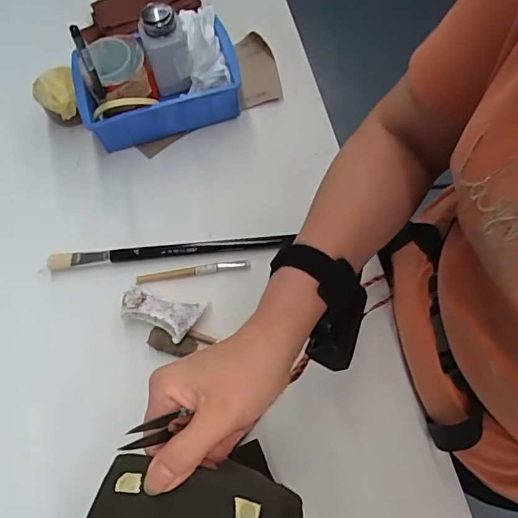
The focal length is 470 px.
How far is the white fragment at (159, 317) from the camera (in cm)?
50.9
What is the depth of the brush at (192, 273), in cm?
53.9
